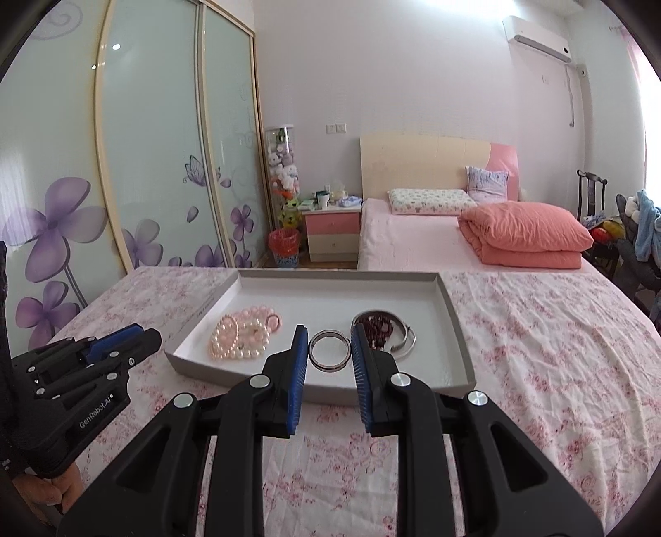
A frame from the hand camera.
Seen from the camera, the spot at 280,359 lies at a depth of 0.09 m.
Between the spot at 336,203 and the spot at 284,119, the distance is 0.94 m.
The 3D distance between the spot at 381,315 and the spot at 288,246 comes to 1.80 m.
